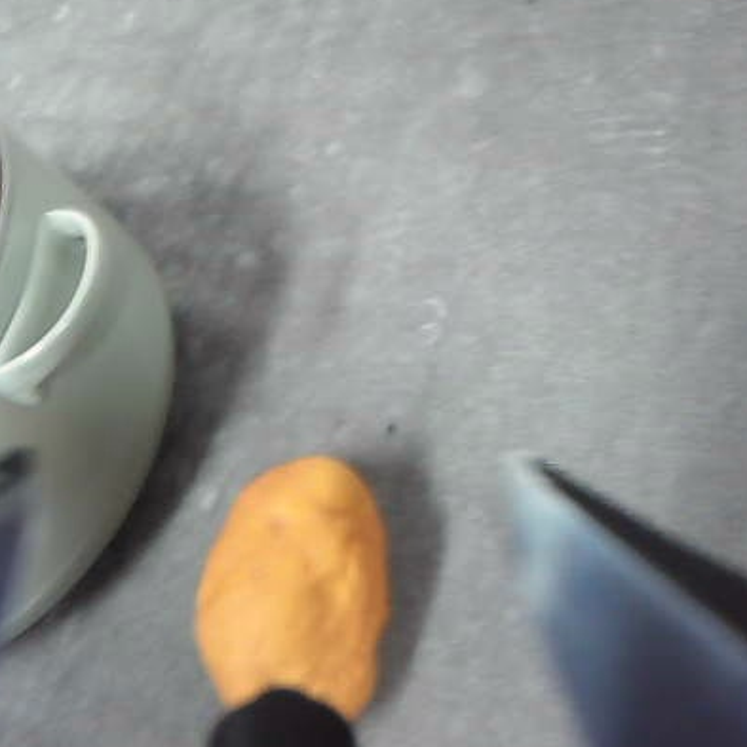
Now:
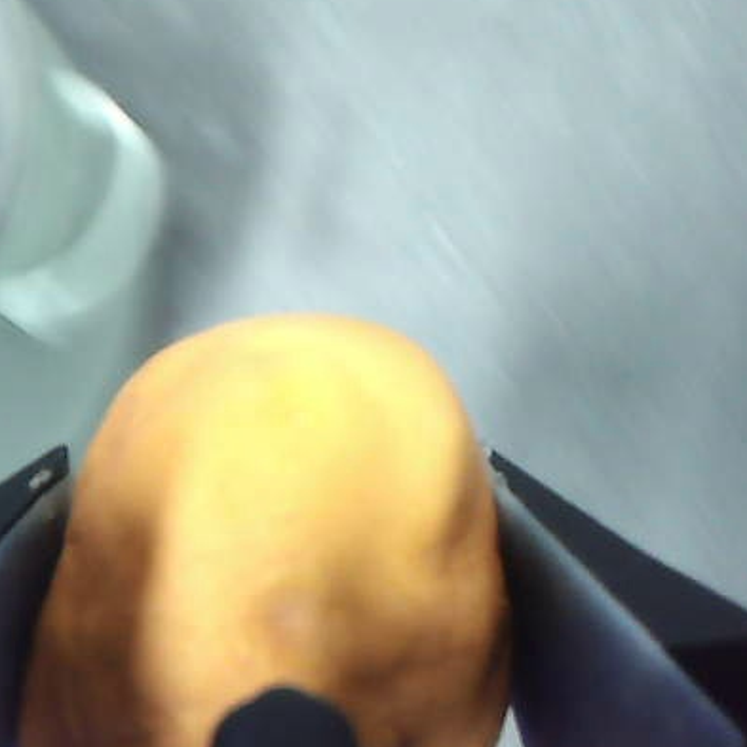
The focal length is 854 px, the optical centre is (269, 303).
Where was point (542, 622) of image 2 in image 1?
on the gripper
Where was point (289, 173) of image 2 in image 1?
[308, 282]
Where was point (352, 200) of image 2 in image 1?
[361, 295]
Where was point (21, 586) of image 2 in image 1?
on the gripper
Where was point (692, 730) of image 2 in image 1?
on the gripper
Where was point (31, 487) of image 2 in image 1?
on the gripper
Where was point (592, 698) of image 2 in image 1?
on the gripper
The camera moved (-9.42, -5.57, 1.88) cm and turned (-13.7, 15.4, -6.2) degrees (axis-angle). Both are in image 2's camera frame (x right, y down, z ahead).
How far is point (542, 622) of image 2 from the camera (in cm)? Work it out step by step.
In image 1: it moves with the camera, so can't triangulate
Depth ≈ 10.1 cm
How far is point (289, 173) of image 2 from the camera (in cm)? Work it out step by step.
In image 1: (308, 282)
Lens distortion: small
Without the rotation = (308, 282) rotated by (13.7, -15.4, 6.2) degrees = (86, 60)
Parallax in x = 86 - 289 = -203 px
Pixels from centre = 86 - 269 = -183 px
Depth = (focal length × move right - pixels from centre × move ahead) / parallax = (854 × (-9.42) - (-183) × 1.88) / (-203) = (-8044.68 - (-344.04)) / (-203) = -7700.64 / (-203) = 37.9 cm
